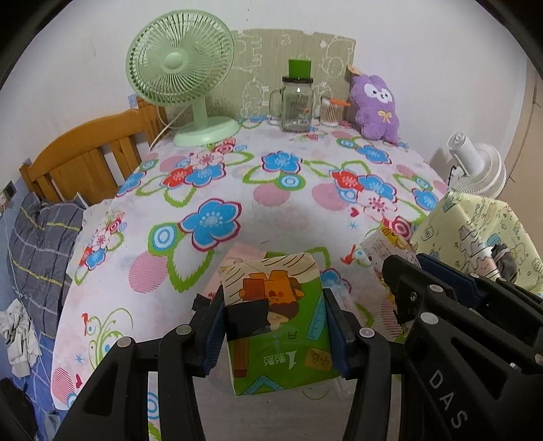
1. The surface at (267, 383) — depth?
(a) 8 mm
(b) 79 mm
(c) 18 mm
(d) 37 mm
(b) 79 mm
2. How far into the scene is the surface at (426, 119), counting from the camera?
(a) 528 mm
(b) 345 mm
(a) 528 mm
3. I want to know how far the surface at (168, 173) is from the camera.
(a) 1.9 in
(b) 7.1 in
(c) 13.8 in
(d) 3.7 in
(c) 13.8 in
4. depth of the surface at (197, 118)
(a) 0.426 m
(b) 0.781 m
(a) 0.426 m
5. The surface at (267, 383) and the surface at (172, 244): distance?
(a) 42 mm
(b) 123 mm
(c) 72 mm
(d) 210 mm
(d) 210 mm
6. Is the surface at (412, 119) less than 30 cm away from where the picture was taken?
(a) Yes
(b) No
(b) No
